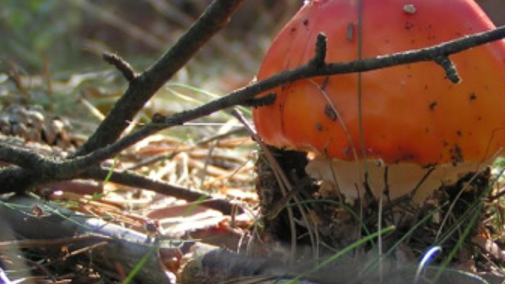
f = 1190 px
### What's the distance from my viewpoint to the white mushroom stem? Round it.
The estimated depth of the white mushroom stem from the camera is 11 in.

